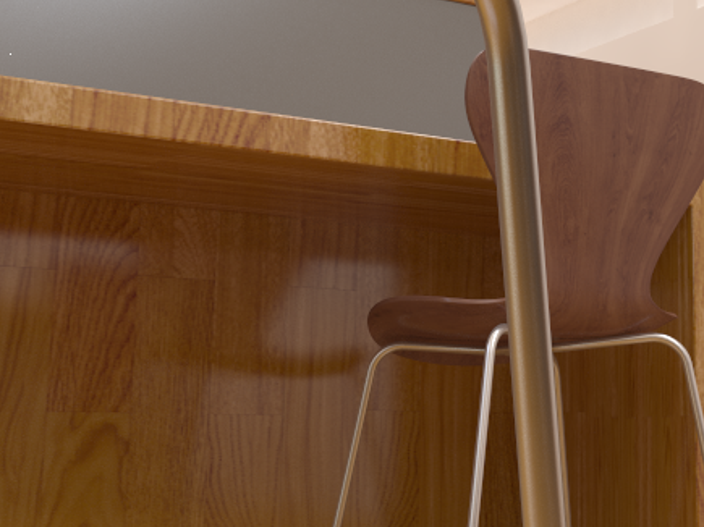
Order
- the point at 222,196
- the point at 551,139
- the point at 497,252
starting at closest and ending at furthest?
1. the point at 551,139
2. the point at 222,196
3. the point at 497,252

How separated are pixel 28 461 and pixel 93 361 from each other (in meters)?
0.16

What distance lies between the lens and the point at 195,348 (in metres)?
2.14

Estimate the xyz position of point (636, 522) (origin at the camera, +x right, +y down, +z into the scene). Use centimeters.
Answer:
(42, 38, 209)

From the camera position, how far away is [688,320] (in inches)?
79.3

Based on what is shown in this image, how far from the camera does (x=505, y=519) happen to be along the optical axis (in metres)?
2.35

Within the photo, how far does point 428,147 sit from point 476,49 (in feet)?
2.28

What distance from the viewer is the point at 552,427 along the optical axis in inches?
15.8

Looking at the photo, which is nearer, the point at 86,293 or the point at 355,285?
the point at 86,293

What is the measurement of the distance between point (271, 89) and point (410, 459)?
2.05 feet

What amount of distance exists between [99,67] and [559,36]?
2193 mm

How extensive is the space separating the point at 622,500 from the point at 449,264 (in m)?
0.49

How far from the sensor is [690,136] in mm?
1811

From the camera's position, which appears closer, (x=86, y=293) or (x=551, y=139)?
(x=551, y=139)

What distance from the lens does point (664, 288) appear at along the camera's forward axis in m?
2.07

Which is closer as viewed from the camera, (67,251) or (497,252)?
(67,251)

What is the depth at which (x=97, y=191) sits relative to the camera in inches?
80.0

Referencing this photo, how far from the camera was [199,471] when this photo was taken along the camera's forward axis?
2128 mm

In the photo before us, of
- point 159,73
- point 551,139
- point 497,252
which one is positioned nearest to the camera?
point 551,139

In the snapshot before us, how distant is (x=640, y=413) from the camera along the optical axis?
2098 millimetres

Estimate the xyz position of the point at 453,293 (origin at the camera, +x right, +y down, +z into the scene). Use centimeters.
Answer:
(17, 5, 235)

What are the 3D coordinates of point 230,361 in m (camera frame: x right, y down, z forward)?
(-0.18, 0.14, 2.17)

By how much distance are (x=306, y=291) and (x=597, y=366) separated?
1.52 feet
